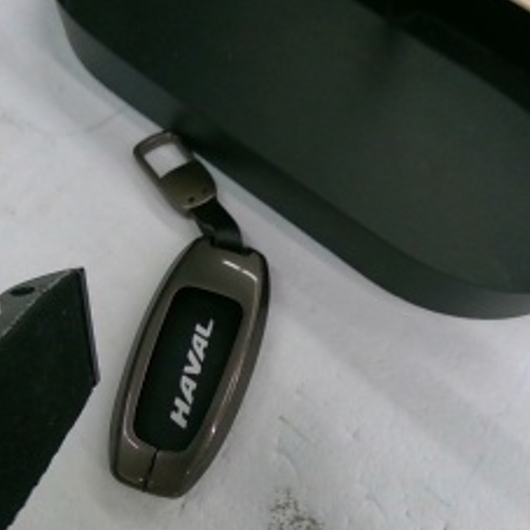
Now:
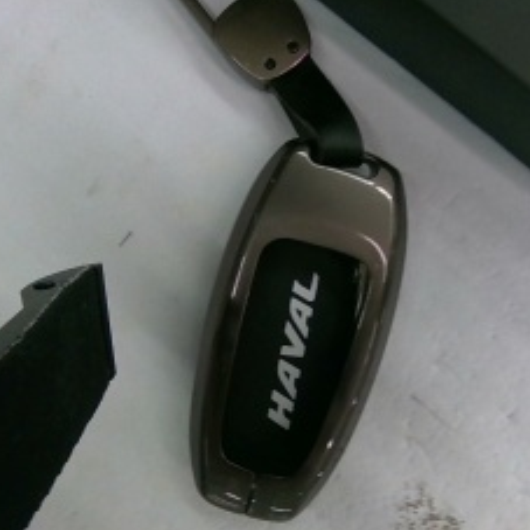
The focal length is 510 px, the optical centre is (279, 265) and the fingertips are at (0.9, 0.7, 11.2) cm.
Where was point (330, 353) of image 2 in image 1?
[217, 367]
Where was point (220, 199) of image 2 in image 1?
[152, 277]
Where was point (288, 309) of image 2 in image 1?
[191, 341]
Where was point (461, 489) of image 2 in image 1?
[319, 493]
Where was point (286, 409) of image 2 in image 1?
[184, 412]
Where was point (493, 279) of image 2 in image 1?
[335, 336]
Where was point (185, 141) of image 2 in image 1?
[133, 243]
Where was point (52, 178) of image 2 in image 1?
[42, 261]
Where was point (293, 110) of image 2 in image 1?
[201, 221]
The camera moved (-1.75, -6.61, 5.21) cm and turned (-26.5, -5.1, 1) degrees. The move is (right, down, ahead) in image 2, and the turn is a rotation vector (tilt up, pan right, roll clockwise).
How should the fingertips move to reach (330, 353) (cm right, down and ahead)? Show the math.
Match in image 1: (217, 367)
Lens distortion: small
Corrected for the turn = (217, 367) rotated by (26.5, 5.1, -1) degrees = (263, 127)
Disparity in y = 127 − 353 = -226 px
Pixels from centre = 127 − 265 = -138 px
Depth = (focal length × move down − pixels from centre × move ahead) ÷ disparity = (510 × (-6.61) − (-138) × 5.21) ÷ (-226) = (-3371.1 − (-718.98)) ÷ (-226) = -2652.12 ÷ (-226) = 11.7 cm
Right of the camera = (x − centre x) × depth ÷ focal length = (330 − 279) × 11.7 ÷ 510 = 1.2 cm
Down from the camera = (y − centre y) × depth ÷ focal length = (353 − 265) × 11.7 ÷ 510 = 2.0 cm
Offset = (right, down, depth) − fingertips = (1.2, 2.0, 11.7) − (0.9, 0.7, 11.2) = (0.3, 1.3, 0.5) cm
Between the fingers? maybe
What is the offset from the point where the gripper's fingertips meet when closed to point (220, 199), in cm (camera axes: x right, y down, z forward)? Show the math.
Match in image 1: (152, 277)
Lens distortion: small
Corrected for the turn = (152, 277) rotated by (26.5, 5.1, -1) degrees = (188, 30)
Disparity in y = 30 − 199 = -169 px
Pixels from centre = 30 − 265 = -235 px
Depth = (focal length × move down − pixels from centre × move ahead) ÷ disparity = (510 × (-6.61) − (-235) × 5.21) ÷ (-169) = (-3371.1 − (-1224.35)) ÷ (-169) = -2146.75 ÷ (-169) = 12.7 cm
Right of the camera = (x − centre x) × depth ÷ focal length = (220 − 279) × 12.7 ÷ 510 = -1.5 cm
Down from the camera = (y − centre y) × depth ÷ focal length = (199 − 265) × 12.7 ÷ 510 = -1.6 cm
Offset = (right, down, depth) − fingertips = (-1.5, -1.6, 12.7) − (0.9, 0.7, 11.2) = (-2.4, -2.3, 1.5) cm
Between the fingers? no
